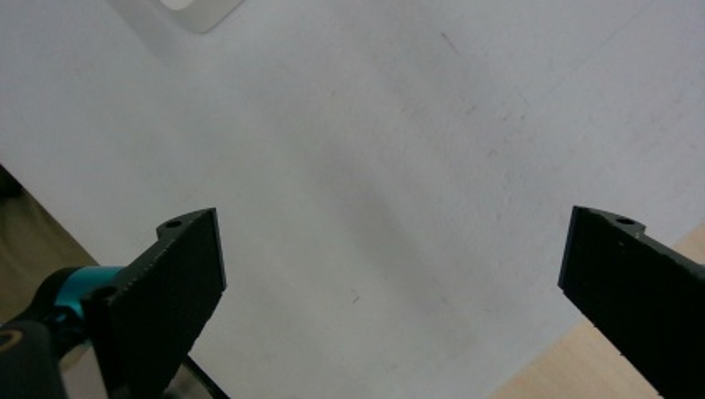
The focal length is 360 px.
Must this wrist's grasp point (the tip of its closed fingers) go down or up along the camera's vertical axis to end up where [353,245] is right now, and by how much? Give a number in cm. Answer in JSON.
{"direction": "down", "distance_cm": 2.0}

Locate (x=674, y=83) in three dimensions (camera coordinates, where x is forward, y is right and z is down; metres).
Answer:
(0.205, 0.184, -0.066)

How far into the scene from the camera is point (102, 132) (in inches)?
8.01

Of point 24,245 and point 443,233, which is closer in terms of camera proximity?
point 443,233

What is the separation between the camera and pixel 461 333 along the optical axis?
8.45 inches

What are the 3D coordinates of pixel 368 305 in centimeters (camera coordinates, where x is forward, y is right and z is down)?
(21.3, 1.0, 6.3)

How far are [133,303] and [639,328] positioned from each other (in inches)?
3.88

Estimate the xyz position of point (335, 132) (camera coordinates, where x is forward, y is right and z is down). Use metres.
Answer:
(0.205, -0.010, -0.038)

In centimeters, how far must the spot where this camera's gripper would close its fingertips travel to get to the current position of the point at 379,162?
9.8

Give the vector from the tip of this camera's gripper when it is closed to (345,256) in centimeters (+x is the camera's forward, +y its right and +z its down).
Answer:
(9.8, -1.3, 2.7)

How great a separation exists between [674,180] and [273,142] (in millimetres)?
233

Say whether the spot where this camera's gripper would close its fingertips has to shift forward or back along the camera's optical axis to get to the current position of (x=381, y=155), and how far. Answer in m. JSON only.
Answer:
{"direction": "forward", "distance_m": 0.094}

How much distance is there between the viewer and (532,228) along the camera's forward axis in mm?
210

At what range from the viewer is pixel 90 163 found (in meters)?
0.20

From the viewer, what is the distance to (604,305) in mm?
84

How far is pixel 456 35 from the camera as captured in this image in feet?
0.66

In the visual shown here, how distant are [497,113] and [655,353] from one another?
0.518 feet

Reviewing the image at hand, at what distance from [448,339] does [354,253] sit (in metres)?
0.08

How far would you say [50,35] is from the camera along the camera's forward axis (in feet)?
0.65

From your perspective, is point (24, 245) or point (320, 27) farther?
point (24, 245)

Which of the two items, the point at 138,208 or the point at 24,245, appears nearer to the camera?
the point at 138,208

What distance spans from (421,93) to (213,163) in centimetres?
12.4

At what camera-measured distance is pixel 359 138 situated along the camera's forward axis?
205 mm

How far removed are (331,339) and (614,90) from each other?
8.59 inches

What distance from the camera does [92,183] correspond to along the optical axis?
20.6 cm
